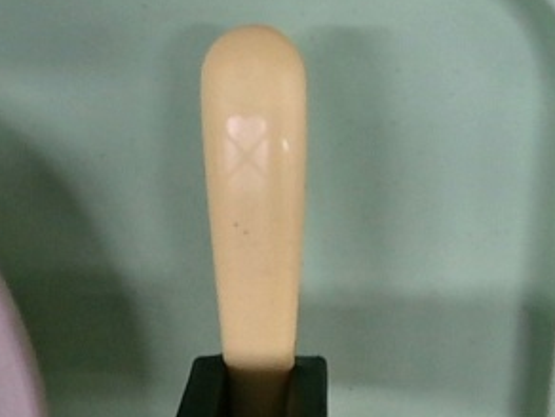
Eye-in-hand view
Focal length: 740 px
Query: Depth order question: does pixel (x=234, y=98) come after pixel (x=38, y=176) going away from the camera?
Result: no
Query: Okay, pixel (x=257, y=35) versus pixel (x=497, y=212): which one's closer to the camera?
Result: pixel (x=257, y=35)
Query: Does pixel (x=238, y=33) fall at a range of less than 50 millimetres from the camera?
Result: no
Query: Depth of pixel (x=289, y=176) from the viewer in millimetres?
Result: about 130 millimetres
